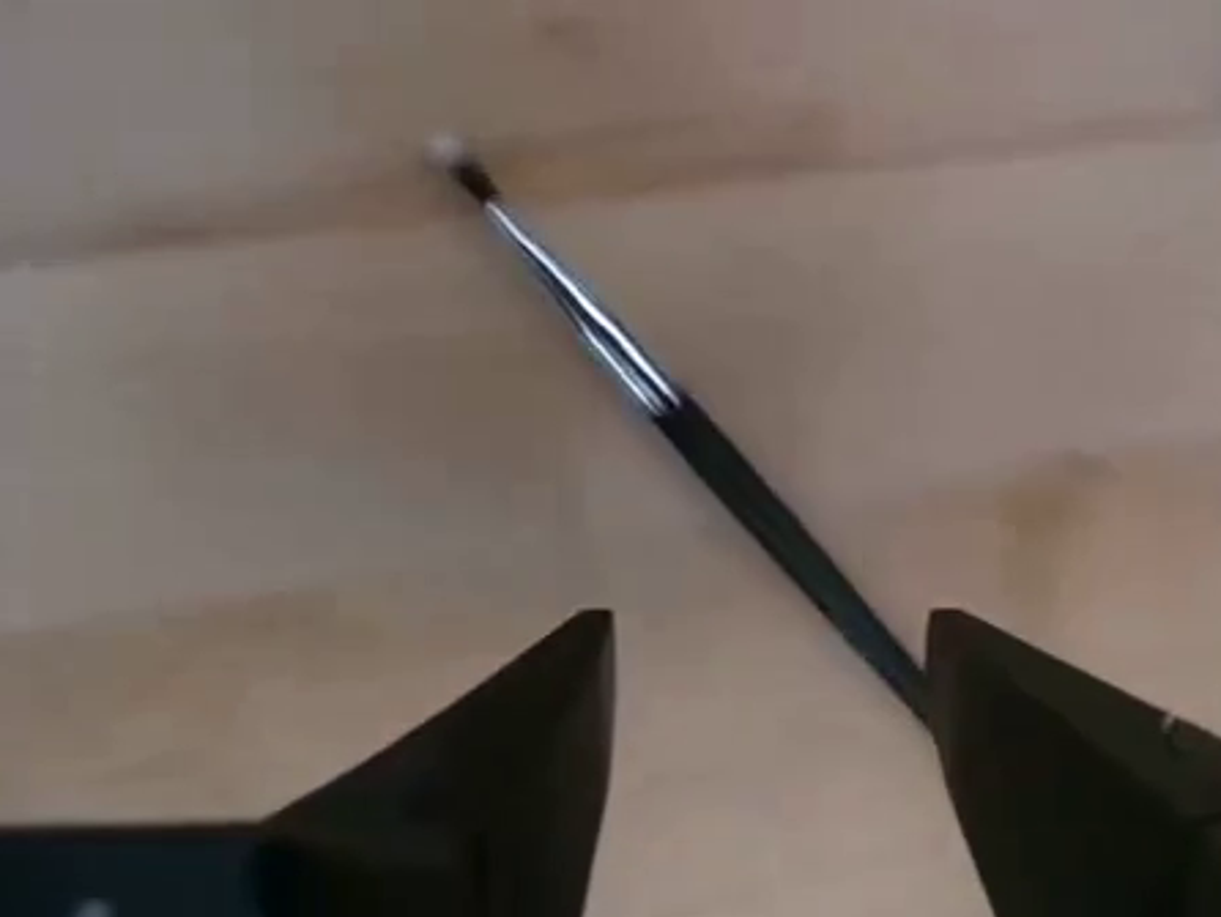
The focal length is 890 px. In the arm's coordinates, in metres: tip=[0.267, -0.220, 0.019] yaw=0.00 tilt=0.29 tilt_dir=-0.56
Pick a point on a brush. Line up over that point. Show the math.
Brush: at (631, 384)
Going straight down, the gripper lands at: (709, 527)
Error right in the picture ≈ -0.011 m
Error up in the picture ≈ 0.024 m
Picture right, in the arm's axes = (cos(yaw), sin(yaw)) = (cos(0.00), sin(0.00)) = (1.000, 0.000)
Picture up, in the arm's axes = (-sin(yaw), cos(yaw)) = (0.000, 1.000)
Move = error right × picture right + error up × picture up = -0.011 × (1.000, 0.000) + 0.024 × (0.000, 1.000) = (-0.011, 0.024) m
Goal = tip + move = (0.267, -0.220) + (-0.011, 0.024) = (0.256, -0.196) m
Length of the move = √((-0.011)² + 0.024²) = 0.026 m
Already lined up (within 0.02 m)? 0.026 ≥ 0.02, so no
